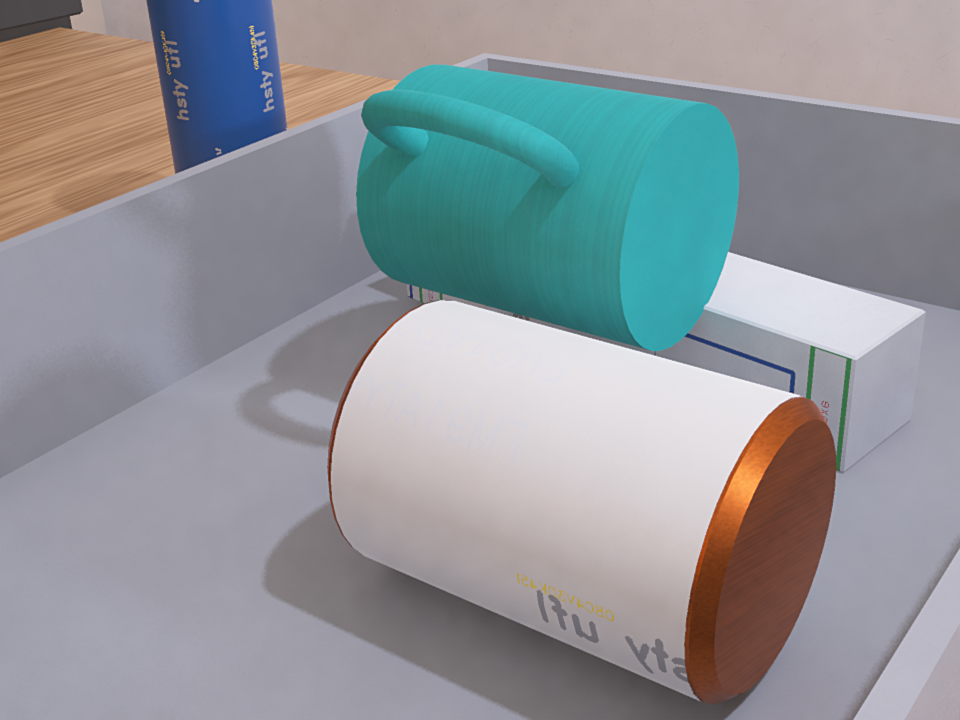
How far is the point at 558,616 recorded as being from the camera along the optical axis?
286 millimetres

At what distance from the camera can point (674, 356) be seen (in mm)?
414

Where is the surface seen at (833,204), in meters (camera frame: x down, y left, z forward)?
(-0.061, -0.139, 0.489)

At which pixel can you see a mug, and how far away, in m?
[563,224], 0.351 m

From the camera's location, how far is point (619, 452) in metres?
0.27

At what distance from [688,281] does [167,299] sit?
18.4 centimetres

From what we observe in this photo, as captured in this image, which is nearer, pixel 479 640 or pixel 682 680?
pixel 682 680

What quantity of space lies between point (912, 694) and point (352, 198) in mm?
353

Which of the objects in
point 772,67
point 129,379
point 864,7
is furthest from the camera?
point 772,67

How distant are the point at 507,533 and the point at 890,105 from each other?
63.7 cm

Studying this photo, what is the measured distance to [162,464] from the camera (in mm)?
404

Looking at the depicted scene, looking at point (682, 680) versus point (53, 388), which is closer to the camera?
point (682, 680)

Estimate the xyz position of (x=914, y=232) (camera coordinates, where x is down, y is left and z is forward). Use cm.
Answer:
(-4.9, -16.5, 47.4)

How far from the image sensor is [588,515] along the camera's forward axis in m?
0.27

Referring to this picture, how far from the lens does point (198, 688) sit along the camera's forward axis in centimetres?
31.0

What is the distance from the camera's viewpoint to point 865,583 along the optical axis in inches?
13.19

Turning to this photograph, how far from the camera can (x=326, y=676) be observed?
31.2 centimetres

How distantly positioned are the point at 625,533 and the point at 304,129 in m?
0.26
